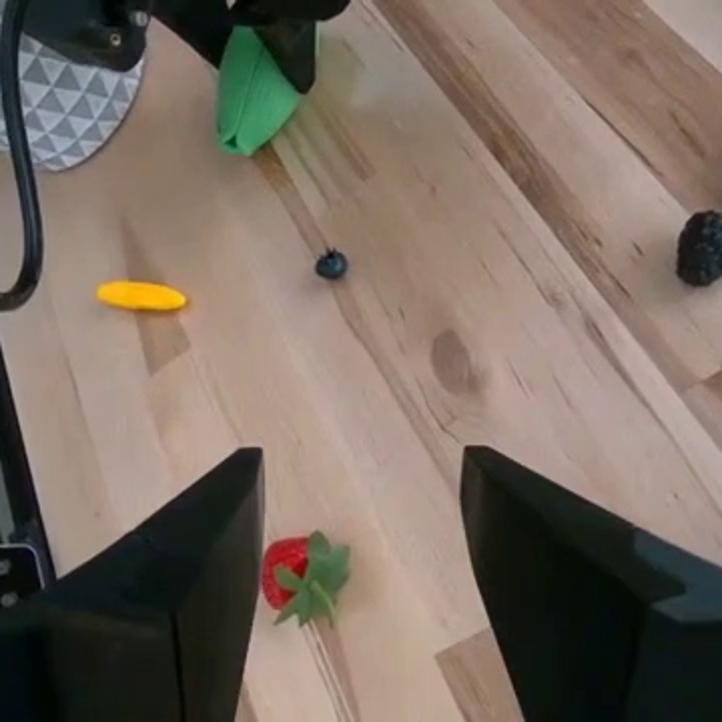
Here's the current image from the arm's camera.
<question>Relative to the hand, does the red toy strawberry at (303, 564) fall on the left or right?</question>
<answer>Left.</answer>
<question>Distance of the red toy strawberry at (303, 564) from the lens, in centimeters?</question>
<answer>Roughly 26.8cm.</answer>
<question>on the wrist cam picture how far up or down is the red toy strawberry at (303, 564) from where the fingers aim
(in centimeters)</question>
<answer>11.7cm down.</answer>
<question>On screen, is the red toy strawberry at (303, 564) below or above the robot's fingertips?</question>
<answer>Below.</answer>
